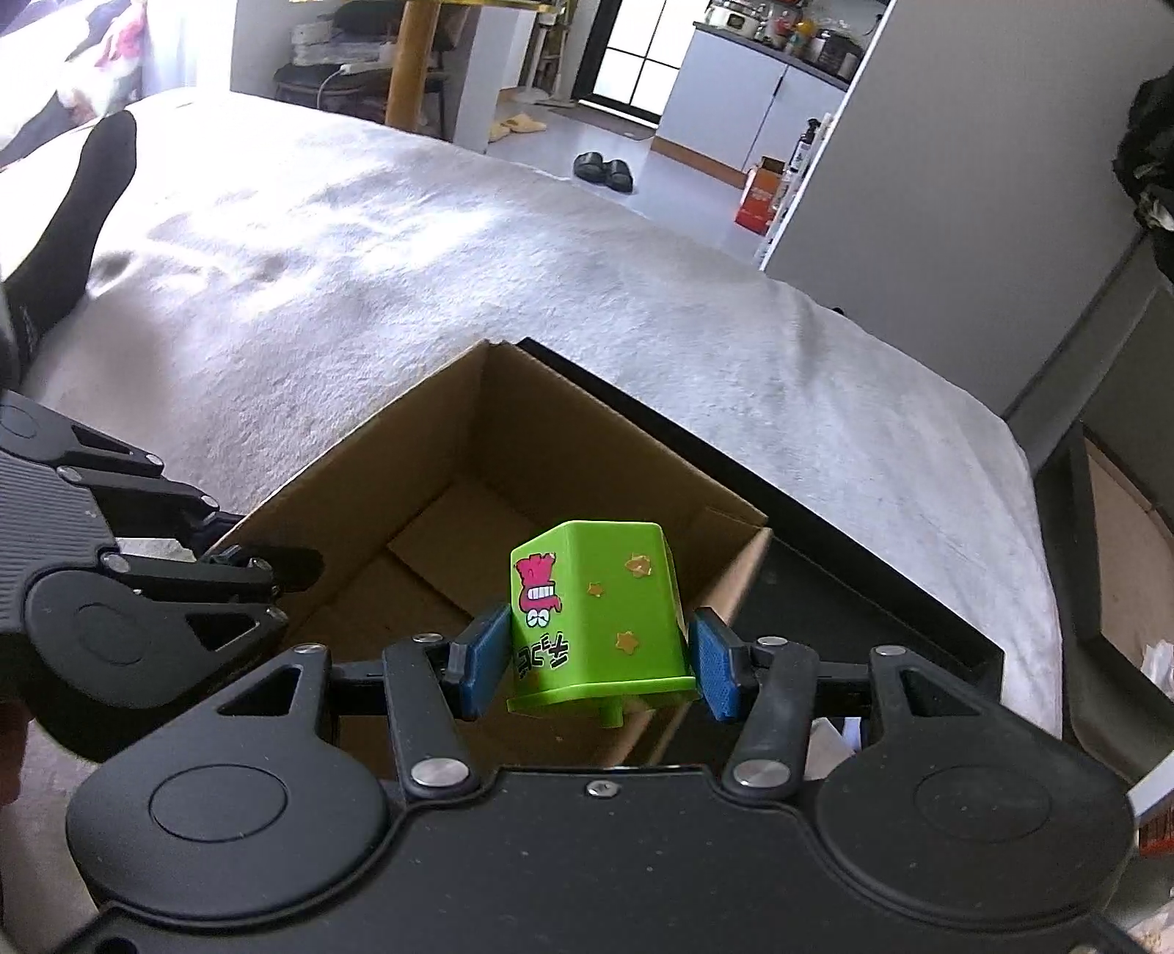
| the green box located at <593, 588> span across | 4.0 cm |
| measured distance the cardboard box located at <417, 508> to the green box located at <593, 588> | 15.8 cm |
